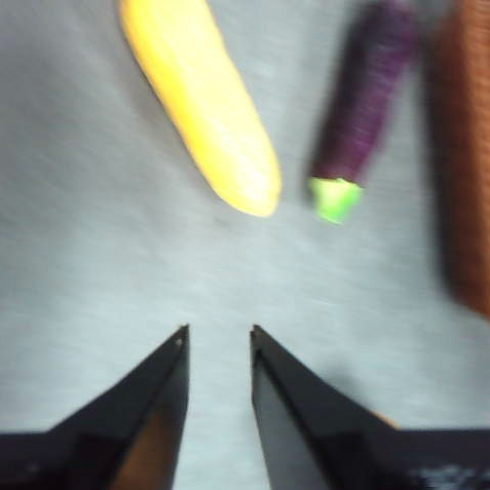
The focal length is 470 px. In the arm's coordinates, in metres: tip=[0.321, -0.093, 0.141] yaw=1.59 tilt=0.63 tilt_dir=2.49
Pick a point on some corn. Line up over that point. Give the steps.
Corn: at (202, 102)
Where the gripper would land: (119, 325)
Gap right in the image ≈ 0.033 m
Gap up in the image ≈ 0.117 m
Image right, in the arm's axes = (cos(yaw), sin(yaw)) = (cos(1.59), sin(1.59)) = (-0.019, 1.000)
Image up, in the arm's axes = (-sin(yaw), cos(yaw)) = (-1.000, -0.019)
Move = gap right * image right + gap up * image up = 0.033 * (-0.019, 1.000) + 0.117 * (-1.000, -0.019) = (-0.118, 0.031) m
Target = tip + move = (0.321, -0.093) + (-0.118, 0.031) = (0.203, -0.062) m
Length of the move = sqrt((-0.118)^2 + 0.031^2) = 0.122 m
Lined up before moving (within 0.02 m)? 0.122 >= 0.02, so no
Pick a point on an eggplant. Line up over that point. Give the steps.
Eggplant: at (365, 102)
Where the gripper would land: (119, 325)
Gap right in the image ≈ 0.151 m
Gap up in the image ≈ 0.141 m
Image right, in the arm's axes = (cos(yaw), sin(yaw)) = (cos(1.59), sin(1.59)) = (-0.019, 1.000)
Image up, in the arm's axes = (-sin(yaw), cos(yaw)) = (-1.000, -0.019)
Move = gap right * image right + gap up * image up = 0.151 * (-0.019, 1.000) + 0.141 * (-1.000, -0.019) = (-0.144, 0.148) m
Target = tip + move = (0.321, -0.093) + (-0.144, 0.148) = (0.177, 0.055) m
Length of the move = sqrt((-0.144)^2 + 0.148^2) = 0.206 m
Lined up before moving (within 0.02 m)? 0.206 >= 0.02, so no
